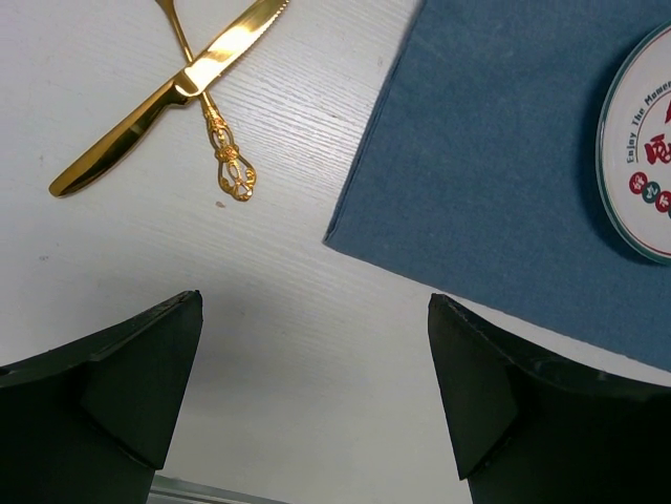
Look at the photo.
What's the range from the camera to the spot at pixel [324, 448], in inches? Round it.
13 in

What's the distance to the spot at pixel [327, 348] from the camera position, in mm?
317 mm

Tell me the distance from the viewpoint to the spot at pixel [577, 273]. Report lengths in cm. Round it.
35 cm

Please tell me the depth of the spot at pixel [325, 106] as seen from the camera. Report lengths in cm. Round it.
29 cm

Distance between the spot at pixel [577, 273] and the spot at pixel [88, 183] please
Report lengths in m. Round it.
0.38 m

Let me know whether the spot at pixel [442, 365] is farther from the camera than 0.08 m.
yes

